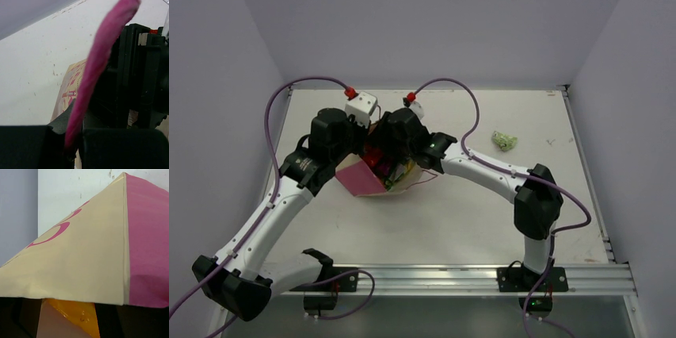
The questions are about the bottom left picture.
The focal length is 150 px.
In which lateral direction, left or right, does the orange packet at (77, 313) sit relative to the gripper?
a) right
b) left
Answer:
a) right
